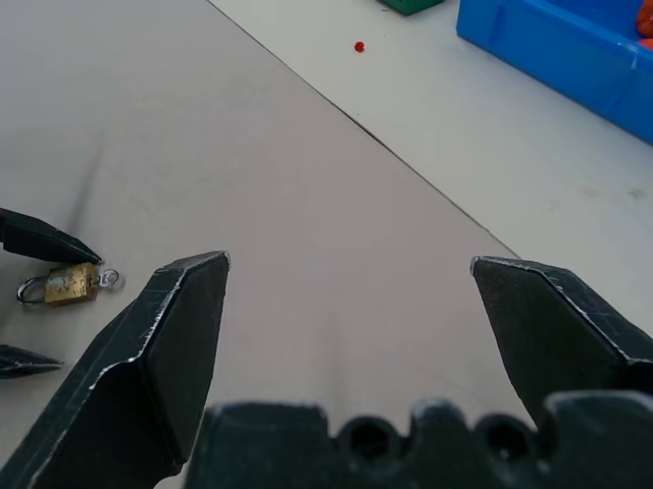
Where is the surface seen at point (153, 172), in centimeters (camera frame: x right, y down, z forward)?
(-11.5, -4.9, 27.7)

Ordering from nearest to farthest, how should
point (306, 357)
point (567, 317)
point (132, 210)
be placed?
1. point (567, 317)
2. point (306, 357)
3. point (132, 210)

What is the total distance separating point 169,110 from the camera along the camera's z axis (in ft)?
1.03

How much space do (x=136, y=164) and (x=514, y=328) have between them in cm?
27.0

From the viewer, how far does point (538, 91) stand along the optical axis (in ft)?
1.09

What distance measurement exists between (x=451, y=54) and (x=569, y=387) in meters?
0.36

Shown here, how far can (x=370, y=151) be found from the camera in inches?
11.48

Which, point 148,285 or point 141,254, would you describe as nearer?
point 148,285

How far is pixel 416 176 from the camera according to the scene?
0.909ft

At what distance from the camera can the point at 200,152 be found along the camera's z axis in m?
0.29

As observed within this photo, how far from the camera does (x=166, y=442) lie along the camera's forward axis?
65 mm

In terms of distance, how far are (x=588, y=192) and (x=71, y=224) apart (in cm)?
33.6

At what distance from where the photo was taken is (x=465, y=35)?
369mm

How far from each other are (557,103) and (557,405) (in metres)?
0.34

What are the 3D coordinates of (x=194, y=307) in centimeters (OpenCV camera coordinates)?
(-2.4, 1.2, 7.5)

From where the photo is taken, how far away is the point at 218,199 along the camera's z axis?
264 mm

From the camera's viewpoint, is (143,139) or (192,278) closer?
(192,278)

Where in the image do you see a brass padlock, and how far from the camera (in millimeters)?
(68, 284), 223 millimeters
